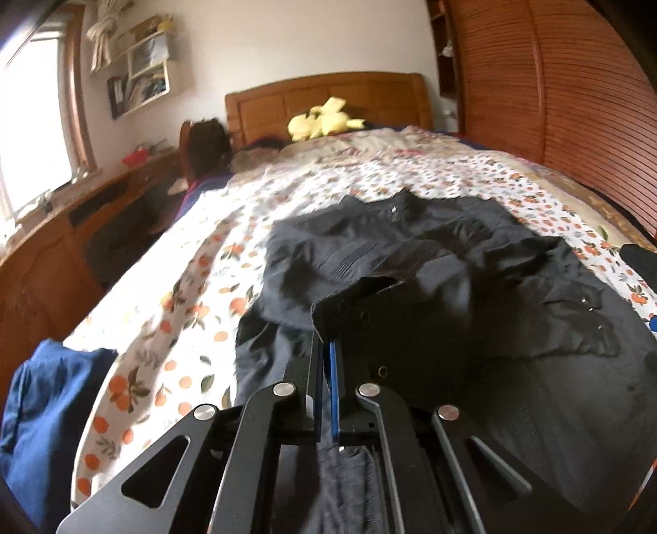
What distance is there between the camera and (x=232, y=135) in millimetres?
1529

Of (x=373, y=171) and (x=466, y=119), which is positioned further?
(x=466, y=119)

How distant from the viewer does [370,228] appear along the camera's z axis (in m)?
0.445

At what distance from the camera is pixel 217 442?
0.061 metres

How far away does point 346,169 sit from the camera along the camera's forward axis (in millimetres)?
902

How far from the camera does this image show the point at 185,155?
0.929 meters

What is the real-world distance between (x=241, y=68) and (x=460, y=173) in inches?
68.03

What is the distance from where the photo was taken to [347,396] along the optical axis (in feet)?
0.258

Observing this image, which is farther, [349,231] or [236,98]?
[236,98]

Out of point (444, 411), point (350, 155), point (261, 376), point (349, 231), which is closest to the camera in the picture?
point (444, 411)

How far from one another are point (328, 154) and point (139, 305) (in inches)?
46.09

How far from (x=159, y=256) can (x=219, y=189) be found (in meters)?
0.528

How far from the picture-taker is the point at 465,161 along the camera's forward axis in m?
0.840

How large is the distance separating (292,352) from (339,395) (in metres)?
0.181

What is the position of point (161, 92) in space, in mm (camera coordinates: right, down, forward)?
(-1199, -1335, 1154)

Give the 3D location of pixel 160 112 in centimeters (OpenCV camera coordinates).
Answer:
(-134.3, -132.9, 138.4)

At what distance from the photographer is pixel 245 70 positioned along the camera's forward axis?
52.37 inches
